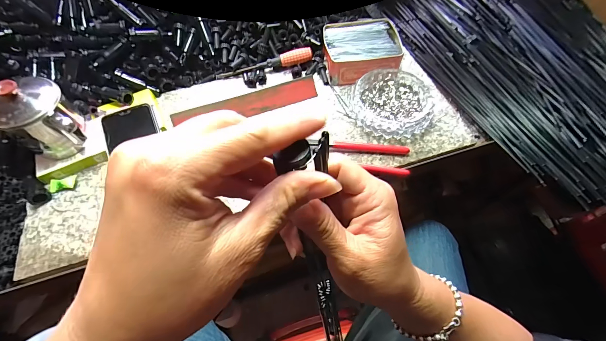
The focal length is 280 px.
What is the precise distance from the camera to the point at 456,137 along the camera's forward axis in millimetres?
426

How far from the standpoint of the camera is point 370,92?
0.455 metres

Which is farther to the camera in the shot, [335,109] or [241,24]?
[241,24]

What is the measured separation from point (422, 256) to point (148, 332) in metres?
0.469

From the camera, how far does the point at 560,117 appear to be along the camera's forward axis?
16.19 inches

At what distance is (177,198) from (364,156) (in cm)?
34.4

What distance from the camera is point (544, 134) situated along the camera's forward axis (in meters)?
0.411

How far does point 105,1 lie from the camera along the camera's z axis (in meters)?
0.460

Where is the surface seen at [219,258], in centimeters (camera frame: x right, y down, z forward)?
(-3.2, 3.4, 10.8)

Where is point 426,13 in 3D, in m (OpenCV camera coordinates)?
(0.249, -0.317, 0.569)

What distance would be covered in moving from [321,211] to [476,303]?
182 mm

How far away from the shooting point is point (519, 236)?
970 mm

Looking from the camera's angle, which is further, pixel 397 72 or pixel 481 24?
pixel 481 24

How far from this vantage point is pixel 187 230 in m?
0.101

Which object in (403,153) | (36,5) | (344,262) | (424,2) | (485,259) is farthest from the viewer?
(485,259)

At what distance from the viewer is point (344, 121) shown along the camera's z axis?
44.8cm

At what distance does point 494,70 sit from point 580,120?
0.469 feet

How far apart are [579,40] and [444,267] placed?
0.441m

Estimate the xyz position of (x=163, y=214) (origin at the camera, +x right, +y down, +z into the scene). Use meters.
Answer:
(-0.048, 0.015, 0.097)

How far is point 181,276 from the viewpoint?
100 millimetres

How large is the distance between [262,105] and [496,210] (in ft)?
3.158

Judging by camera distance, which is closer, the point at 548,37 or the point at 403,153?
the point at 403,153

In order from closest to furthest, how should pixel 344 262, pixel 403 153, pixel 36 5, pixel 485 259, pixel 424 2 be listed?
pixel 344 262 → pixel 403 153 → pixel 36 5 → pixel 424 2 → pixel 485 259
